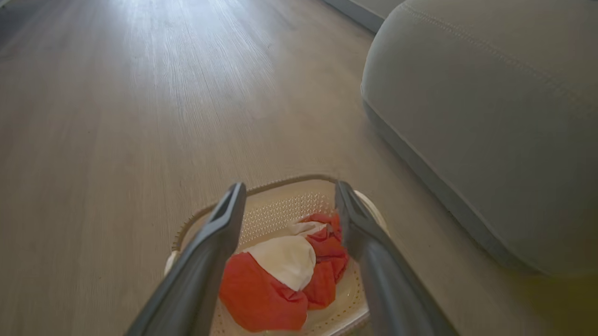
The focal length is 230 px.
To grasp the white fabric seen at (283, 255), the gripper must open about nine centimetres.
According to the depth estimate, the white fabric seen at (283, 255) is thirty-seven centimetres from the camera.
